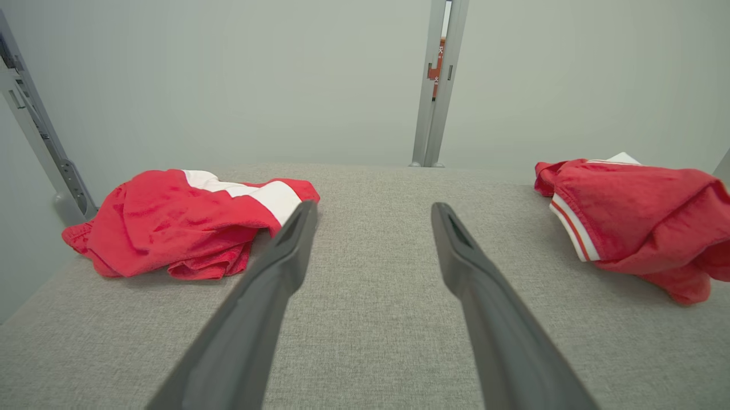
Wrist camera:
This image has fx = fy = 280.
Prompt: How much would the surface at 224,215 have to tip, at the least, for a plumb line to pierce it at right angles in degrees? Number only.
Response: 16

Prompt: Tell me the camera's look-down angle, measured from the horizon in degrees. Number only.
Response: 36

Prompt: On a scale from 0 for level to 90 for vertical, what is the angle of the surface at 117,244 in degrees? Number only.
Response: 6

